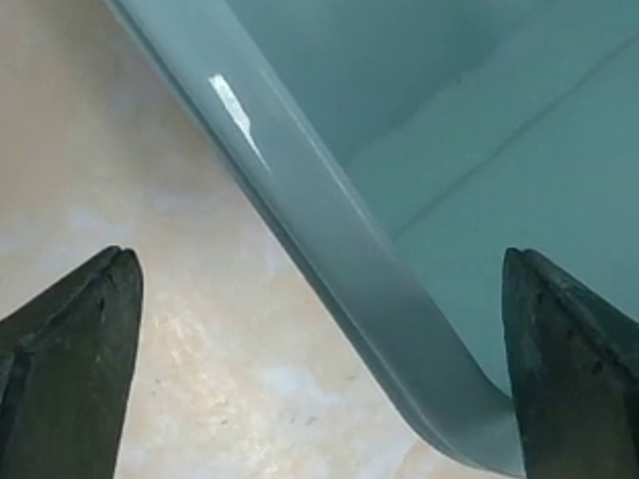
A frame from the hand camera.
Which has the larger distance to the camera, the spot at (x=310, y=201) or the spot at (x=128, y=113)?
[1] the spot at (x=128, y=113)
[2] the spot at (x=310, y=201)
1
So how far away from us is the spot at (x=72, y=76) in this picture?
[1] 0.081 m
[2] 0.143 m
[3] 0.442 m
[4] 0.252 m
4
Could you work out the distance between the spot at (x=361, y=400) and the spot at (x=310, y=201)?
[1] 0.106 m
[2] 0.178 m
2
